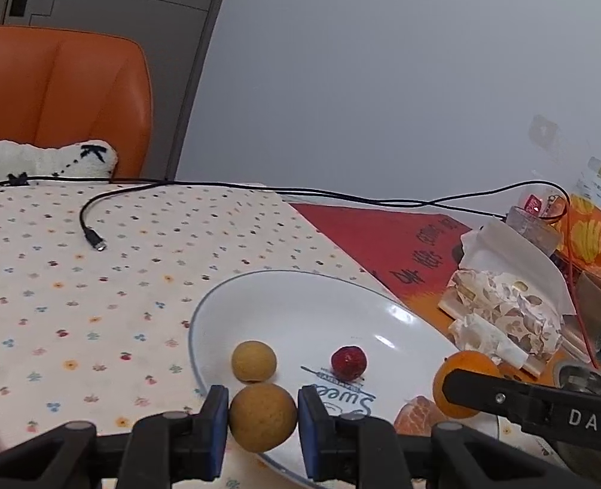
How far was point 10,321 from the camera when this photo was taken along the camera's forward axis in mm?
238

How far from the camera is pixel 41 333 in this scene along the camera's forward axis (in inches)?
9.50

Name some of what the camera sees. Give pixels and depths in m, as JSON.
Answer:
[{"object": "longan", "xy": [263, 416], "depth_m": 0.135}]

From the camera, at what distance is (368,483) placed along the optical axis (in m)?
0.070

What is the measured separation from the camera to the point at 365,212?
27.22 inches

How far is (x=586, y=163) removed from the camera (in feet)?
2.286

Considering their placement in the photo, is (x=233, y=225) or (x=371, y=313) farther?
(x=233, y=225)

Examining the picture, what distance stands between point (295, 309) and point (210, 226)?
16.3 centimetres

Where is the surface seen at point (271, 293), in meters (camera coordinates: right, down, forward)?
(-0.021, 0.035, 0.319)

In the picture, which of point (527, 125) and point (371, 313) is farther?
point (527, 125)

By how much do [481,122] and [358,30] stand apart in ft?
1.465

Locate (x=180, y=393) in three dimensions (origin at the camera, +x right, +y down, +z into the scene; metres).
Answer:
(-0.070, 0.086, 0.243)

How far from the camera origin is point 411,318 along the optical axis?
0.342m

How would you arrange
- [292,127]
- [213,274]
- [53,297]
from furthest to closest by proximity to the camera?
[292,127], [213,274], [53,297]

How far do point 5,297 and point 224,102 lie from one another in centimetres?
142.8

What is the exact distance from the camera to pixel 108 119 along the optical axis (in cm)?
73.9

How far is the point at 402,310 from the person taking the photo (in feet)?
1.138

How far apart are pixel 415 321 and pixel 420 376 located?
47 mm
